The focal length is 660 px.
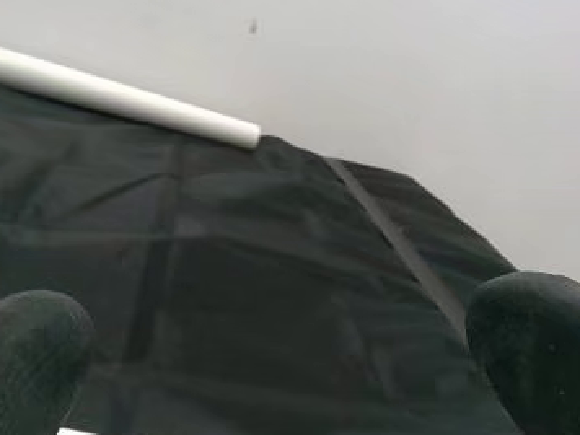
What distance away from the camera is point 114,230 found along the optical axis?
0.35m

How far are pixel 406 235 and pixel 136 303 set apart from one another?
25.7 centimetres

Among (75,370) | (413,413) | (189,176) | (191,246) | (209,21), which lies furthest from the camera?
(209,21)

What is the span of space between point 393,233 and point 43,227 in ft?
0.85

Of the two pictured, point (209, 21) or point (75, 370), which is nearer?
point (75, 370)

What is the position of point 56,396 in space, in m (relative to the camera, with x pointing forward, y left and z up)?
(0.081, 0.030, -0.023)

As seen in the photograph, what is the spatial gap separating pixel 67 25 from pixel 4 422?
1.953 ft

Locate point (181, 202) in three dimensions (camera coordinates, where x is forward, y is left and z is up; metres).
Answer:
(0.420, 0.070, 0.009)

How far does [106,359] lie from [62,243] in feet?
0.30

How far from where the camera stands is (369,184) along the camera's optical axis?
609 mm

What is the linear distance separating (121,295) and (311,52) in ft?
1.36

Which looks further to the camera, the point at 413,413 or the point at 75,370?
the point at 413,413

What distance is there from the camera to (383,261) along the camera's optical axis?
0.43 metres

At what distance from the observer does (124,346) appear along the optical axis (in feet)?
0.84

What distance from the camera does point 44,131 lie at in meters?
0.47

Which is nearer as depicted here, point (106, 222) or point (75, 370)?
point (75, 370)

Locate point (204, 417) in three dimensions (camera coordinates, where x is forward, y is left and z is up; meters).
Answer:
(0.234, 0.031, -0.072)

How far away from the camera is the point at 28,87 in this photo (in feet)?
1.83

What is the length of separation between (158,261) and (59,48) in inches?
14.07

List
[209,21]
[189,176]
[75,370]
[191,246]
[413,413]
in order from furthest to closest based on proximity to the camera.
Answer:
[209,21], [189,176], [191,246], [413,413], [75,370]

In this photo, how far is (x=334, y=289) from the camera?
0.37m

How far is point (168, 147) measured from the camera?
0.53 metres

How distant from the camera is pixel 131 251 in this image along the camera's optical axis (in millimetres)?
332
